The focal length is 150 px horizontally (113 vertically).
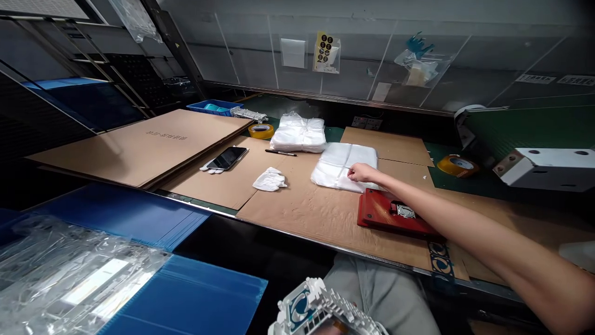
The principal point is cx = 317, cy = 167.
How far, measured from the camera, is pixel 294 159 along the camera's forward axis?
1.894ft

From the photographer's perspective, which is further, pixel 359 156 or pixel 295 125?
pixel 295 125

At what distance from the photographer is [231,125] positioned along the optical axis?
0.74 metres

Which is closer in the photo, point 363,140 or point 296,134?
point 296,134

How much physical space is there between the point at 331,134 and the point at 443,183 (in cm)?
52.5

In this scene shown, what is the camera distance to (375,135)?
0.77 meters

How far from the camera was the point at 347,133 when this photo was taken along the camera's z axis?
2.468 ft

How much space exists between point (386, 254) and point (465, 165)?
0.58 meters

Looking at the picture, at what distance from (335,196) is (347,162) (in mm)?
189

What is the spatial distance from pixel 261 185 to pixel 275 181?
0.04m

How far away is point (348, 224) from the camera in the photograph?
38.9 cm

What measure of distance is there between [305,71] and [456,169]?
79.1 centimetres

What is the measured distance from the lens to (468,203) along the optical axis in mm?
470

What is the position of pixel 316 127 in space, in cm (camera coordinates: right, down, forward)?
(-0.3, -24.7, 69.9)

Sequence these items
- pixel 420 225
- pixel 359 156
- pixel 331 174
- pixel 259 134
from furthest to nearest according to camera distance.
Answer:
pixel 259 134
pixel 359 156
pixel 331 174
pixel 420 225

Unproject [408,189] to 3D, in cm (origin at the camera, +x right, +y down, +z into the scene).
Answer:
(18.7, 6.0, 30.3)

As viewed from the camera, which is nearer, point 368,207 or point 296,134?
point 368,207

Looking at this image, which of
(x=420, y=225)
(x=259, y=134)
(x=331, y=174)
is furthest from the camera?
(x=259, y=134)

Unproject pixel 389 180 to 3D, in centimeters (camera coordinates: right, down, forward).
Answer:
(16.6, 3.9, 33.9)

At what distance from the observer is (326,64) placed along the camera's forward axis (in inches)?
22.42

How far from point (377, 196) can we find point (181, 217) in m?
0.54

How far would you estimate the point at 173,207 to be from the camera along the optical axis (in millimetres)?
443

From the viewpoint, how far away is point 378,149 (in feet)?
2.19
